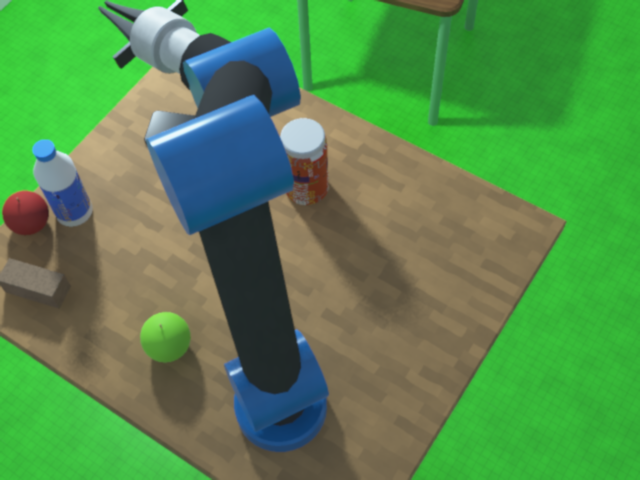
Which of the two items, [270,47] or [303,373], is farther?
[303,373]

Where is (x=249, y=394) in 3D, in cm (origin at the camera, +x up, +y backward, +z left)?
(-18.9, -112.1, 8.6)

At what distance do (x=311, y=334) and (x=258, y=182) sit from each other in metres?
0.548

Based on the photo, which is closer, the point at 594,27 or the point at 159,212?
the point at 159,212

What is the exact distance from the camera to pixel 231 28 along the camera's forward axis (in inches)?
110.48

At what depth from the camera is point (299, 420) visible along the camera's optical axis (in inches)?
48.02

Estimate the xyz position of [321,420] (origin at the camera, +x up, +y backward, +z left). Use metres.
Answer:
(-0.242, -1.225, -0.002)

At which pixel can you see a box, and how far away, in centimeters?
(34, 283), 133.0 centimeters

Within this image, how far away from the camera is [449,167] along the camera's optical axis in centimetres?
145.9

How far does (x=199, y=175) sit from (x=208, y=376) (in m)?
0.567

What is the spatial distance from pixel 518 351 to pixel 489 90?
81.8cm

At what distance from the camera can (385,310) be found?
1336 mm

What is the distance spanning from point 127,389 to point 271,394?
10.45 inches

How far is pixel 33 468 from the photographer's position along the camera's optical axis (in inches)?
83.98

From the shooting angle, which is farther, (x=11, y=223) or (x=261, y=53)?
(x=11, y=223)

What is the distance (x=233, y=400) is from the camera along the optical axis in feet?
4.178

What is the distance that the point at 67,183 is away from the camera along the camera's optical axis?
1.337m

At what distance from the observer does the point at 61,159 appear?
1.319 meters
